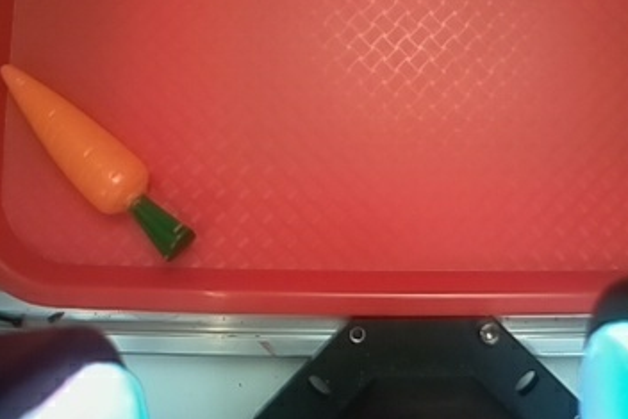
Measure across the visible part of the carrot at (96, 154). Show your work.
True span ~ 2.8 cm
Edges: (70, 181), (114, 137)
Span in pixels = sqrt((114 - 70)**2 + (181 - 137)**2) = 62 px
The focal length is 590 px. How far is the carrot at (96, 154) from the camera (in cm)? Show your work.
Distance from the camera = focal length * true span / span in pixels = 590 * 2.8 / 62 = 26.6 cm
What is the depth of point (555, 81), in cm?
28.9
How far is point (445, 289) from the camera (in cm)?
26.9
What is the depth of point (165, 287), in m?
0.266
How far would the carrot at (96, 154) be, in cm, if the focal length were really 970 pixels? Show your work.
Distance from the camera = focal length * true span / span in pixels = 970 * 2.8 / 62 = 43.8 cm
